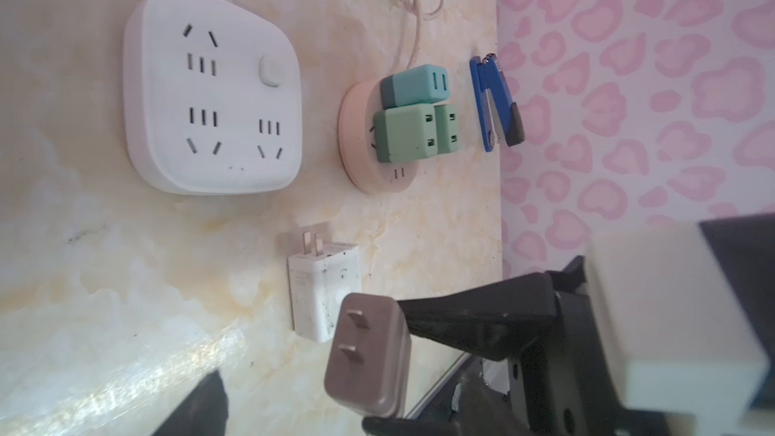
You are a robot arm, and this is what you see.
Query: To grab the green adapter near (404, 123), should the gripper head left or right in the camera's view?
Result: right
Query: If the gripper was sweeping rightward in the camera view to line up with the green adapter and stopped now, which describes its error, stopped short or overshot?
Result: stopped short
